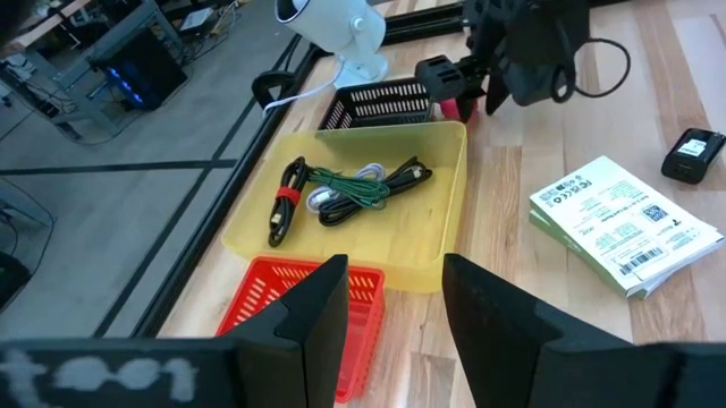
(1) in this photo, which way does the red basket at pixel (276, 273) have to slide to end up at the yellow plastic bin at pixel (397, 239): right or left?
A) left
B) right
Solution: B) right
(2) Which vertical direction in the frame moves the gripper toward the red basket at pixel (276, 273)?
A) up
B) down
Solution: B) down
